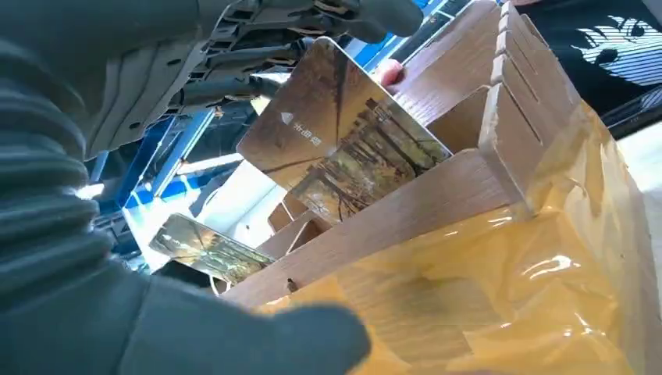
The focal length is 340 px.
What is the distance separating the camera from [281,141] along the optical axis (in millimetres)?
108

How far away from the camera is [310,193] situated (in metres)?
0.122

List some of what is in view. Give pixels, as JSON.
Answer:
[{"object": "box", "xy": [407, 212]}, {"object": "card", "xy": [344, 137]}]
